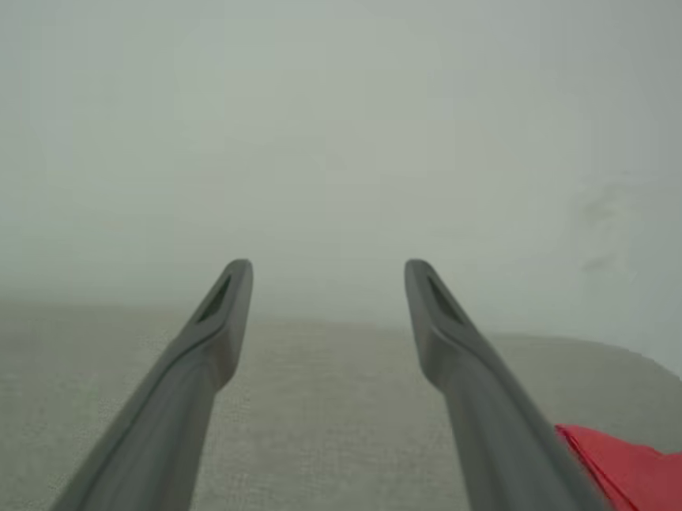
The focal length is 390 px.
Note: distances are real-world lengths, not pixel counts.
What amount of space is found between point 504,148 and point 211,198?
44.6 centimetres

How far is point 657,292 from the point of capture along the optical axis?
0.606 metres

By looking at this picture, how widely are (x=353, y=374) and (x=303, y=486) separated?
12.6cm

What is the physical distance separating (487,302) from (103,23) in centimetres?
72.2

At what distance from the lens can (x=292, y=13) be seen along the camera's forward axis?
513 millimetres

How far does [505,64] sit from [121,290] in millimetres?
714

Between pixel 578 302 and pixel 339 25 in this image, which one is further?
pixel 578 302

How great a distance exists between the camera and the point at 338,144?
22.35 inches

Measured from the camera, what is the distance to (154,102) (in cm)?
56.6

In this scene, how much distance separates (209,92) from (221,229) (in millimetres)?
210

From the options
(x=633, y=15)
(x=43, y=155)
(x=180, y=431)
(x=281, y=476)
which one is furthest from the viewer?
(x=43, y=155)

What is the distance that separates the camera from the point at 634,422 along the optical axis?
1.078 feet

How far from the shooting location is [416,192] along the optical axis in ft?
1.907

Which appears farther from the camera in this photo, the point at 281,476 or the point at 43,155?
the point at 43,155

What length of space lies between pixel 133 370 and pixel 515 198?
53.6cm

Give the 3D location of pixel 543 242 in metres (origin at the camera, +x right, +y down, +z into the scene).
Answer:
(0.304, -0.021, 0.593)

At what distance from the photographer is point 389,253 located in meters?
0.616

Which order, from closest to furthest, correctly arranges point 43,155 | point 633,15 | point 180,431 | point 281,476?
point 180,431 < point 281,476 < point 633,15 < point 43,155

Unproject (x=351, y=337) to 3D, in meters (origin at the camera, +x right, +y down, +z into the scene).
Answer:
(0.011, 0.091, 0.431)

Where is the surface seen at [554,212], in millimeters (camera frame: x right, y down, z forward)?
(312, -63, 576)

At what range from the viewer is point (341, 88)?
541mm

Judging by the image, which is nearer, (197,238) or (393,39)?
(393,39)

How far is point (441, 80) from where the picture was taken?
1.735 feet
